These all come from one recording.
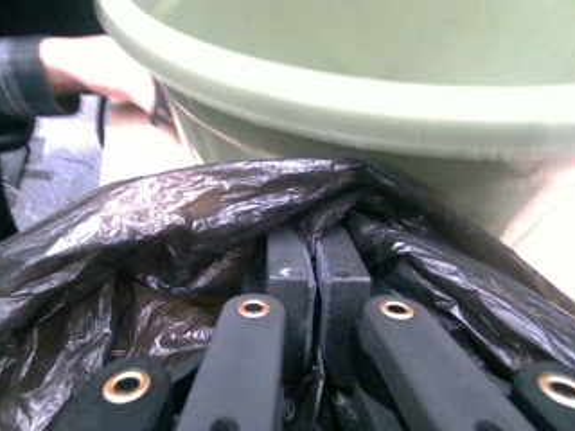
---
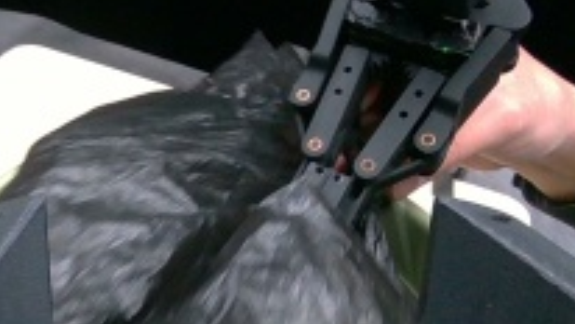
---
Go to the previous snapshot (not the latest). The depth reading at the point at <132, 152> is 0.357 m.
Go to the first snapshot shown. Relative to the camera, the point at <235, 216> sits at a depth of 0.094 m.
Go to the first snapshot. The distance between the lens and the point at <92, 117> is 1.435 m.
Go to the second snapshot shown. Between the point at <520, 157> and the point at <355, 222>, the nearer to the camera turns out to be the point at <355, 222>.
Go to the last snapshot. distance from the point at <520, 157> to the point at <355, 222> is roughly 0.116 m
